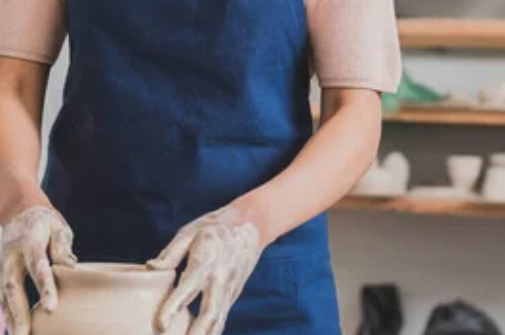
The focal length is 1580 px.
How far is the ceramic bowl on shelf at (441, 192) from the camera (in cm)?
449.2
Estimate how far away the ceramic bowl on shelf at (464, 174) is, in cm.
454.7
